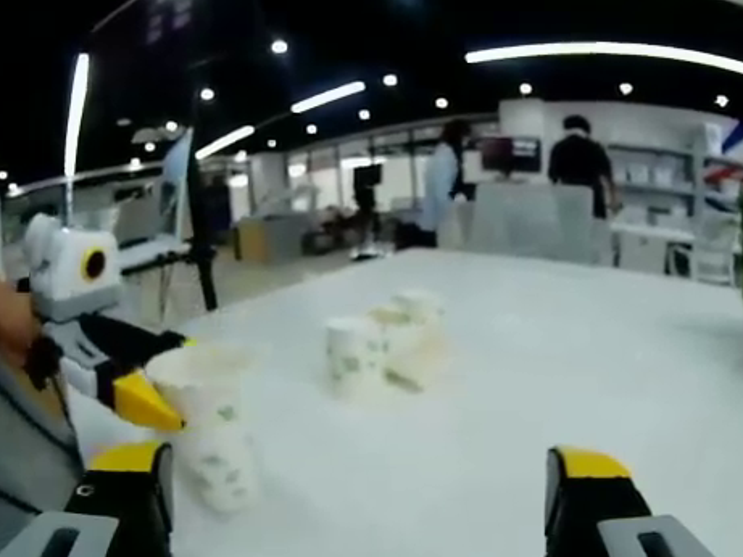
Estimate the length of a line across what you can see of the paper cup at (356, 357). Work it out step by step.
Actual span ≈ 5.9 cm
Edges: (327, 357), (384, 357)
Span in the image = 384 − 327 = 57 px
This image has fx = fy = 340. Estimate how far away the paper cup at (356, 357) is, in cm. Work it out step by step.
Depth = focal length × actual span / span in the image = 340 × 5.9 / 57 = 35.2 cm
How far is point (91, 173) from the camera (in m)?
4.39
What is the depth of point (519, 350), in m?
0.43
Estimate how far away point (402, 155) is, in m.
5.26
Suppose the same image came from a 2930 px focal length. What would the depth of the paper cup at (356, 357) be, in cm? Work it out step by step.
Depth = focal length × actual span / span in the image = 2930 × 5.9 / 57 = 303.3 cm
